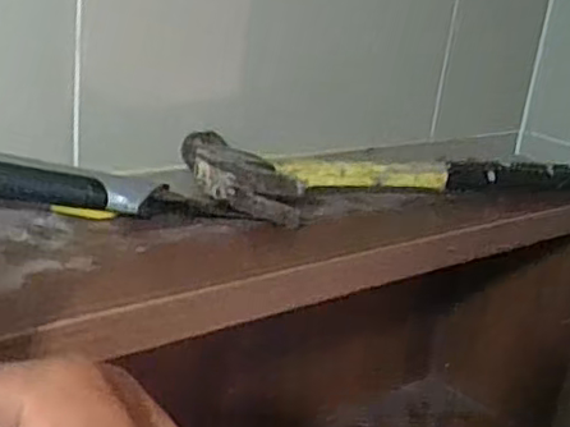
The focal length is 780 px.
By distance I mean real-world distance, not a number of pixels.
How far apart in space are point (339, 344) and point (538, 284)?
5.91 inches

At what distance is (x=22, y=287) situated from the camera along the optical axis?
293mm

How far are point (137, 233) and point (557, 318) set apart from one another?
1.075 ft

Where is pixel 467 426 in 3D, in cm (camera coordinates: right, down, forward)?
(13.7, 16.0, 57.8)

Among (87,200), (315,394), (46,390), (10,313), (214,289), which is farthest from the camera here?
(315,394)

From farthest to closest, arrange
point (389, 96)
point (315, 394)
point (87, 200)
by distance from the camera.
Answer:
point (389, 96), point (315, 394), point (87, 200)

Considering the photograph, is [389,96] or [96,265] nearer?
[96,265]

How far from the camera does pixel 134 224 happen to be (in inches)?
14.36

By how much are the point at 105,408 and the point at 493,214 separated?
294 mm

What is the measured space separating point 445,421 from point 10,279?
38.6 cm

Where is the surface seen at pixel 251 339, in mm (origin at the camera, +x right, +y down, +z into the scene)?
(-24, 89, 548)

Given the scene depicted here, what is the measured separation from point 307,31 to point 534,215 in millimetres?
478

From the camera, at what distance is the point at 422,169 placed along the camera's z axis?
17.60 inches

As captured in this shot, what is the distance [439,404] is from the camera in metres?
0.586

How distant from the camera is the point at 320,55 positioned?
854mm

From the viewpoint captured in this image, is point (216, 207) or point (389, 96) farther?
point (389, 96)

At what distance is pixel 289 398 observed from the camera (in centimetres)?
54.8

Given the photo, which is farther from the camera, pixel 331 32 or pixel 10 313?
pixel 331 32

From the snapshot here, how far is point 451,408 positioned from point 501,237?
194 mm

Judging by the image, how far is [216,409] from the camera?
523mm

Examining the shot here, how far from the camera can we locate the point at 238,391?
535mm

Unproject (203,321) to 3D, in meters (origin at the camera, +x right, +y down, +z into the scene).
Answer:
(-0.032, 0.043, 0.311)

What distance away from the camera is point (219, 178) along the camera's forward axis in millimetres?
394
